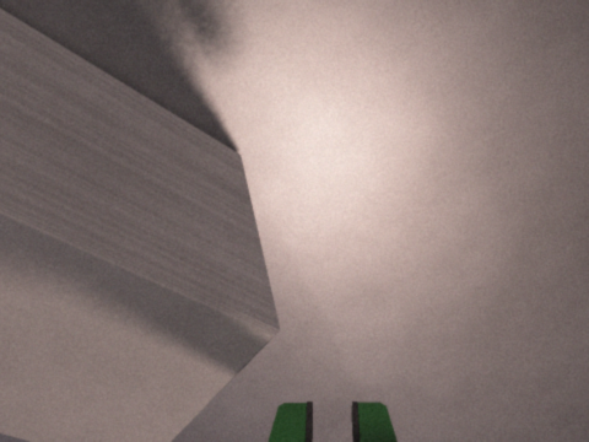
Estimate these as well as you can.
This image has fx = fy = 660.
Operator: What depth would a depth sensor at the camera report for the spot at pixel x=408, y=216?
Robot: around 236mm
Operator: What depth would a depth sensor at the camera report for the block at x=76, y=248?
Robot: around 122mm
Operator: What depth would a depth sensor at the camera report for the spot at pixel x=171, y=209?
Robot: around 153mm
Operator: What depth would a depth sensor at the camera report for the spot at pixel x=317, y=184?
Robot: around 221mm
Operator: What depth would a depth sensor at the camera report for the spot at pixel x=387, y=89?
Robot: around 204mm
